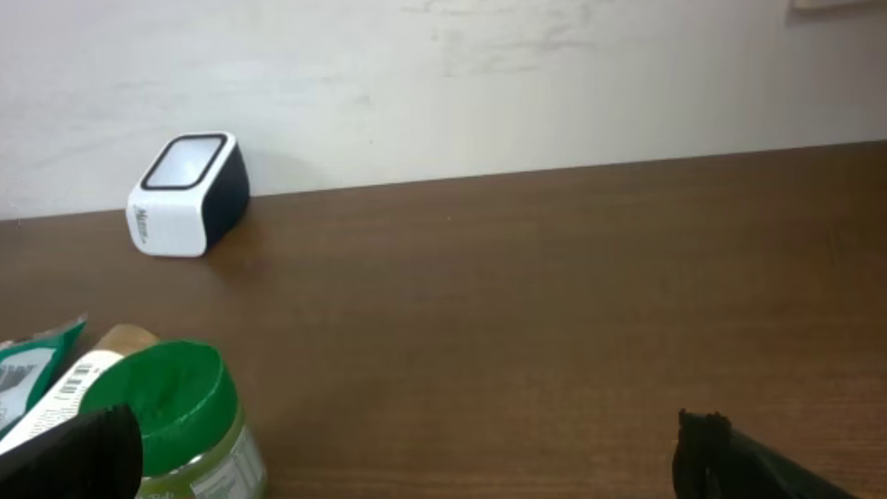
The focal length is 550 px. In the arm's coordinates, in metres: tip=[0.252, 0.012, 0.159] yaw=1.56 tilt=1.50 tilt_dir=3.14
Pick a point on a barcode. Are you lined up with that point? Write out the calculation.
Barcode: pixel (10, 373)
Spot straight below the gripper: below the picture
Error right in the picture ≈ -0.286 m
Error up in the picture ≈ 0.213 m
Picture right, in the arm's axes = (cos(yaw), sin(yaw)) = (cos(1.56), sin(1.56)) = (0.011, 1.000)
Picture up, in the arm's axes = (-sin(yaw), cos(yaw)) = (-1.000, 0.011)
Move = error right * picture right + error up * picture up = -0.286 * (0.011, 1.000) + 0.213 * (-1.000, 0.011) = (-0.216, -0.284) m
Goal = tip + move = (0.252, 0.012) + (-0.216, -0.284) = (0.036, -0.272) m
Length of the move = sqrt((-0.216)^2 + (-0.284)^2) = 0.357 m
Lined up (within 0.02 m)? 0.357 >= 0.02, so no
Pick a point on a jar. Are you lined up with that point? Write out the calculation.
Jar: pixel (204, 469)
Spot straight below the gripper: below the picture
Error right in the picture ≈ -0.102 m
Error up in the picture ≈ 0.096 m
Picture right, in the arm's axes = (cos(yaw), sin(yaw)) = (cos(1.56), sin(1.56)) = (0.011, 1.000)
Picture up, in the arm's axes = (-sin(yaw), cos(yaw)) = (-1.000, 0.011)
Move = error right * picture right + error up * picture up = -0.102 * (0.011, 1.000) + 0.096 * (-1.000, 0.011) = (-0.097, -0.101) m
Goal = tip + move = (0.252, 0.012) + (-0.097, -0.101) = (0.155, -0.089) m
Length of the move = sqrt((-0.097)^2 + (-0.101)^2) = 0.140 m
Lined up (within 0.02 m)? 0.140 >= 0.02, so no
